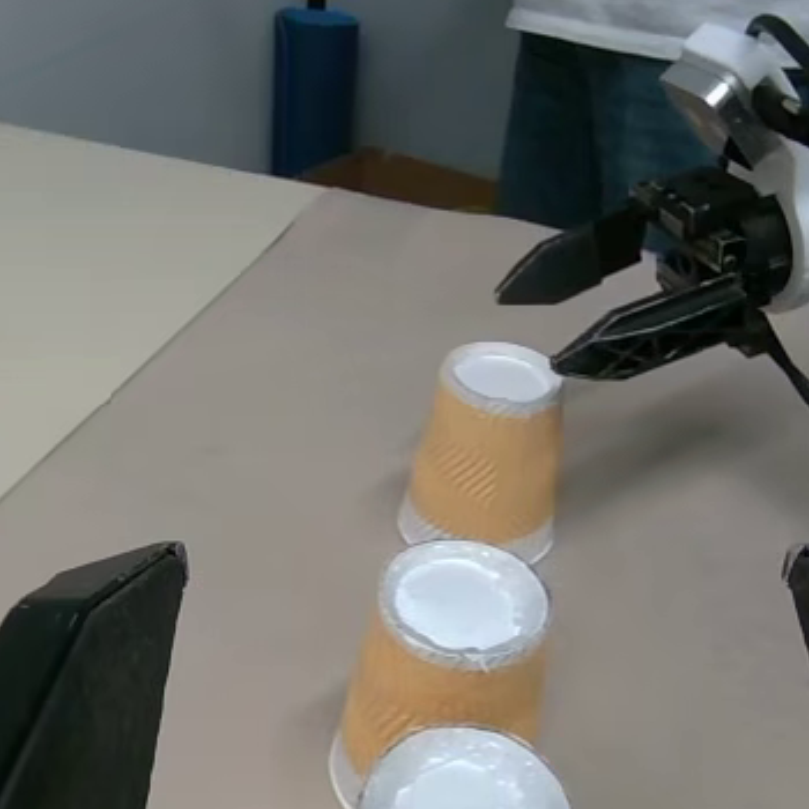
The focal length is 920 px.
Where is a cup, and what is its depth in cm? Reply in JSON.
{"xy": [486, 468], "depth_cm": 37.9}
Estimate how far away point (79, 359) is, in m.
0.510
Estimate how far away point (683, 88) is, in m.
0.348
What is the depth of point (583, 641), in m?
0.375
